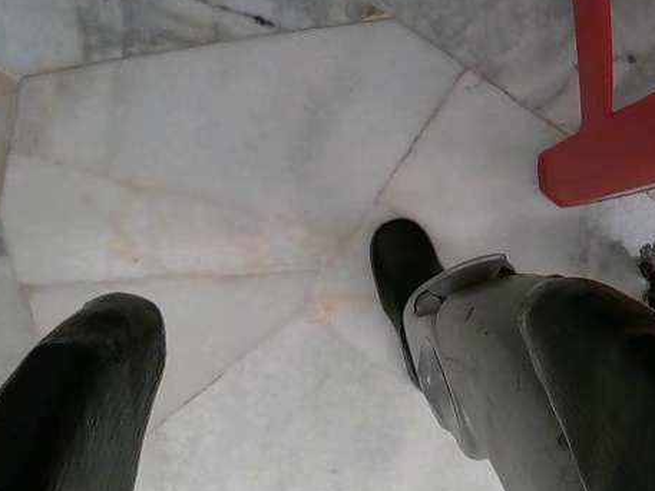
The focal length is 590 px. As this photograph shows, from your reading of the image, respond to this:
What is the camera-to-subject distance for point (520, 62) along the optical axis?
61.1 centimetres

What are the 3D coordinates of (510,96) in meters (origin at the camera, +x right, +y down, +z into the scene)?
(0.189, -0.153, 0.614)

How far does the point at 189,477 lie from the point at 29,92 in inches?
18.34

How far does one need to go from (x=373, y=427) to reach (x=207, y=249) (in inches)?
10.59

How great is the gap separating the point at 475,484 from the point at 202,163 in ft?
1.519

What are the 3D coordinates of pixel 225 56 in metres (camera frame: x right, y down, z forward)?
(-0.108, -0.198, 0.619)

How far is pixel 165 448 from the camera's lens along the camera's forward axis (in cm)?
64.7

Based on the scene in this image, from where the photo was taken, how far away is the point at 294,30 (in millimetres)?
615

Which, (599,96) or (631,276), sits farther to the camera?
(631,276)

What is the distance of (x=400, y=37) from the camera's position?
2.011ft

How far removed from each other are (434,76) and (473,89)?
42mm

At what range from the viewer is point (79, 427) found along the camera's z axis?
0.063 m

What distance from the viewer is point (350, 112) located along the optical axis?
0.619 meters

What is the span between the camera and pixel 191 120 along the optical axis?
2.049 feet

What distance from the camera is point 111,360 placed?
0.075 m

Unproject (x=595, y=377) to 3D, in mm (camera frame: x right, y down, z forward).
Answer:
(37, 18, 80)

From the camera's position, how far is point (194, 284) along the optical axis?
635 mm

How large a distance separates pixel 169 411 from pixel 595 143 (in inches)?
20.10

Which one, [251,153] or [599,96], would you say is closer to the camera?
[599,96]

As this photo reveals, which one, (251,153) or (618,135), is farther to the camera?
(251,153)

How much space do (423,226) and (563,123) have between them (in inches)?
6.99
